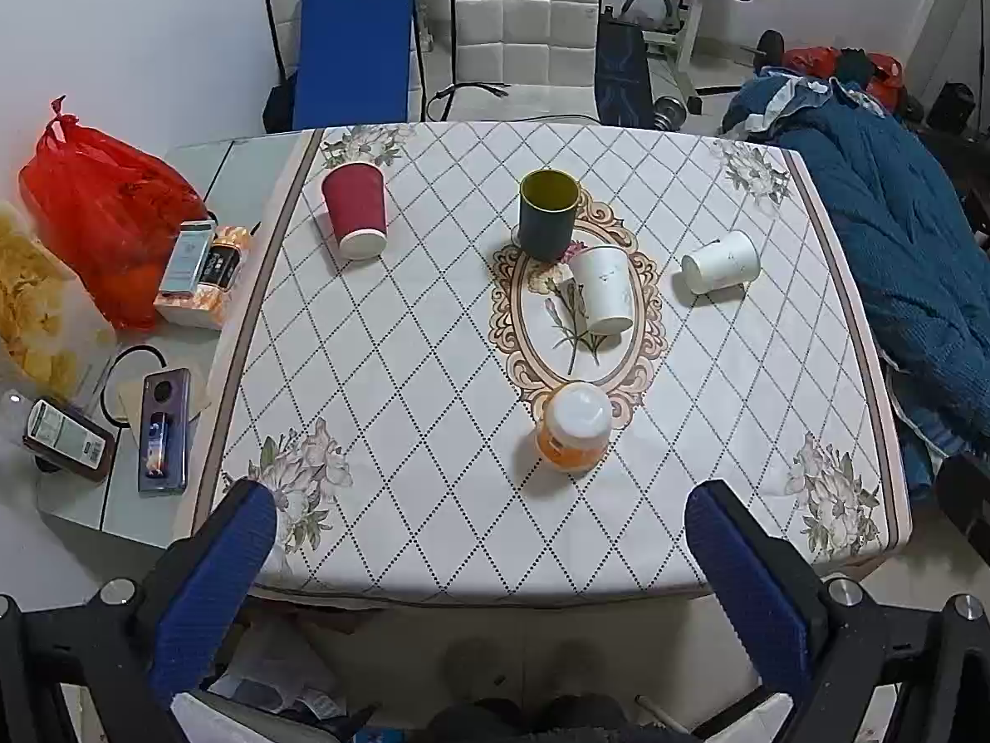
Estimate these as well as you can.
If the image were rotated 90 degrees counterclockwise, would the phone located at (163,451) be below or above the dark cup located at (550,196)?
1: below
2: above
1: below
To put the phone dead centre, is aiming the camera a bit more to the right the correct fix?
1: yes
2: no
2: no
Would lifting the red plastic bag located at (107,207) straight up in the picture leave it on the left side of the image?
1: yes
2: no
1: yes
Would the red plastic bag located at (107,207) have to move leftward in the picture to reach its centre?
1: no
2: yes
1: no
